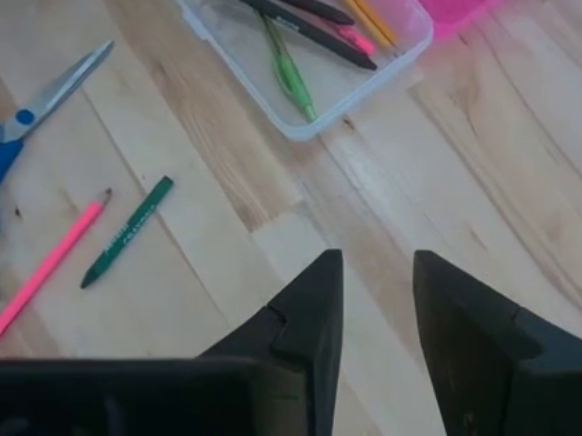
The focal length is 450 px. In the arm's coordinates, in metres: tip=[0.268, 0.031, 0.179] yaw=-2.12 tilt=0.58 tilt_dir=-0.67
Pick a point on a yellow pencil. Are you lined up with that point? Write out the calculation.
Yellow pencil: at (373, 15)
Spot straight below the gripper: (329, 281)
Offset right in the picture ≈ 0.032 m
Offset up in the picture ≈ 0.197 m
Picture right, in the arm's axes = (cos(yaw), sin(yaw)) = (cos(-2.12), sin(-2.12)) = (-0.522, -0.853)
Picture up, in the arm's axes = (-sin(yaw), cos(yaw)) = (0.853, -0.522)
Move = offset right × picture right + offset up × picture up = 0.032 × (-0.522, -0.853) + 0.197 × (0.853, -0.522) = (0.151, -0.130) m
Goal = tip + move = (0.268, 0.031) + (0.151, -0.130) = (0.419, -0.099) m
Distance to move = √(0.151² + (-0.130)²) = 0.199 m
Lined up (within 0.02 m)? 0.199 ≥ 0.02, so no
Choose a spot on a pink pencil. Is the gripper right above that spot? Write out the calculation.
Pink pencil: at (54, 257)
Spot straight below the gripper: (329, 281)
Offset right in the picture ≈ -0.178 m
Offset up in the picture ≈ 0.014 m
Picture right, in the arm's axes = (cos(yaw), sin(yaw)) = (cos(-2.12), sin(-2.12)) = (-0.522, -0.853)
Picture up, in the arm's axes = (-sin(yaw), cos(yaw)) = (0.853, -0.522)
Move = offset right × picture right + offset up × picture up = -0.178 × (-0.522, -0.853) + 0.014 × (0.853, -0.522) = (0.105, 0.145) m
Goal = tip + move = (0.268, 0.031) + (0.105, 0.145) = (0.373, 0.176) m
Distance to move = √(0.105² + 0.145²) = 0.179 m
Lined up (within 0.02 m)? 0.179 ≥ 0.02, so no
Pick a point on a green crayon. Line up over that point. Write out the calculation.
Green crayon: at (149, 203)
Spot straight below the gripper: (329, 281)
Offset right in the picture ≈ -0.122 m
Offset up in the picture ≈ 0.051 m
Picture right, in the arm's axes = (cos(yaw), sin(yaw)) = (cos(-2.12), sin(-2.12)) = (-0.522, -0.853)
Picture up, in the arm's axes = (-sin(yaw), cos(yaw)) = (0.853, -0.522)
Move = offset right × picture right + offset up × picture up = -0.122 × (-0.522, -0.853) + 0.051 × (0.853, -0.522) = (0.107, 0.077) m
Goal = tip + move = (0.268, 0.031) + (0.107, 0.077) = (0.375, 0.108) m
Distance to move = √(0.107² + 0.077²) = 0.132 m
Lined up already (within 0.02 m)? 0.132 ≥ 0.02, so no
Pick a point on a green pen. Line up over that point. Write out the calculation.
Green pen: at (287, 75)
Spot straight below the gripper: (329, 281)
Offset right in the picture ≈ -0.031 m
Offset up in the picture ≈ 0.145 m
Picture right, in the arm's axes = (cos(yaw), sin(yaw)) = (cos(-2.12), sin(-2.12)) = (-0.522, -0.853)
Picture up, in the arm's axes = (-sin(yaw), cos(yaw)) = (0.853, -0.522)
Move = offset right × picture right + offset up × picture up = -0.031 × (-0.522, -0.853) + 0.145 × (0.853, -0.522) = (0.140, -0.049) m
Goal = tip + move = (0.268, 0.031) + (0.140, -0.049) = (0.408, -0.018) m
Distance to move = √(0.140² + (-0.049)²) = 0.148 m
Lined up already (within 0.02 m)? 0.148 ≥ 0.02, so no
